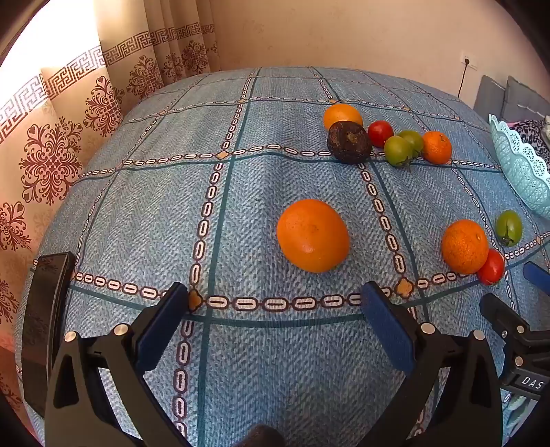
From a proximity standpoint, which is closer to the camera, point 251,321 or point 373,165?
point 251,321

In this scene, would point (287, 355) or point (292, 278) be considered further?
point (292, 278)

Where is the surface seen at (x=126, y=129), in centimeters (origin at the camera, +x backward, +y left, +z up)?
(-24.5, 22.5, 14.9)

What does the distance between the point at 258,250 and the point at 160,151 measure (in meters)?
0.16

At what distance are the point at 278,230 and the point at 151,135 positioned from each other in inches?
8.74

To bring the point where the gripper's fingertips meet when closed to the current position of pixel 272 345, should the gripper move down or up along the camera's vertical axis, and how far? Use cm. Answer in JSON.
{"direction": "down", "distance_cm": 2.5}

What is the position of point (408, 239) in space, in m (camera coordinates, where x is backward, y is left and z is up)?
(-0.125, -0.095, -0.009)

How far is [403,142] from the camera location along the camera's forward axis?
0.15 m

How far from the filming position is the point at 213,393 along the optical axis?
0.08 meters

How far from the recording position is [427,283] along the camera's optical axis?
10.5cm

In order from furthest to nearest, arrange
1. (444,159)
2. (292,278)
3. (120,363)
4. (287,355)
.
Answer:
1. (444,159)
2. (292,278)
3. (287,355)
4. (120,363)

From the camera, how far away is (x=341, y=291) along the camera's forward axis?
0.11 meters

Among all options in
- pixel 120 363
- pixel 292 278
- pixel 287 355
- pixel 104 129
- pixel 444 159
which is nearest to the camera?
pixel 120 363

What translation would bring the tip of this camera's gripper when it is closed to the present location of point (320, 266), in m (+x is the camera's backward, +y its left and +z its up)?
(0.026, -0.025, 0.014)

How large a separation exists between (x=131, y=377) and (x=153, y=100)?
43.8 centimetres

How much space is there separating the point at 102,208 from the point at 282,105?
0.24 meters

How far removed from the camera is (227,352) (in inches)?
3.58

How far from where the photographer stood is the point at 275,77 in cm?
32.3

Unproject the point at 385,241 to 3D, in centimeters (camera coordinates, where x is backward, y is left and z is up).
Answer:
(-12.6, -7.5, -1.0)

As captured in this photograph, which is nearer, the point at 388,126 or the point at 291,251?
the point at 291,251

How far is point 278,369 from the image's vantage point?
0.284ft

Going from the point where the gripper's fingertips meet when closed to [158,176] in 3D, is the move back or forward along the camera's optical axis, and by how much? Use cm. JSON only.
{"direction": "forward", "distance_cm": 4.1}

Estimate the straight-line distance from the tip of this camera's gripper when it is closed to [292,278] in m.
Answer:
0.02

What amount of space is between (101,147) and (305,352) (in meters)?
0.35

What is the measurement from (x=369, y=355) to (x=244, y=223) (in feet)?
0.36

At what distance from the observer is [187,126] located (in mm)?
222

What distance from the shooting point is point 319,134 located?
0.20 metres
